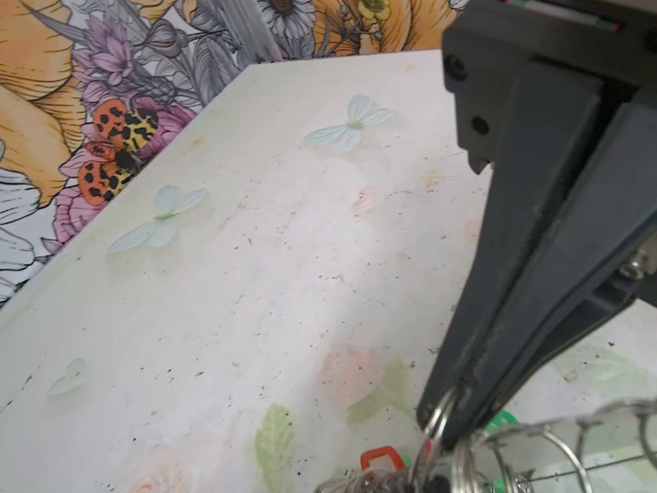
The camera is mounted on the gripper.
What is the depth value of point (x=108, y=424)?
14.3 inches
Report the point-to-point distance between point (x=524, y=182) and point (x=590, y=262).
0.8 inches
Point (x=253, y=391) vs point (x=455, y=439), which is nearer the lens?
Point (x=455, y=439)
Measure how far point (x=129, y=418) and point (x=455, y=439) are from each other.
13.3 inches
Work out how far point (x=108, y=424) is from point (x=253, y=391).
4.8 inches
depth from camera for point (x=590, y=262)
2.9 inches
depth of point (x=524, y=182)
3.3 inches
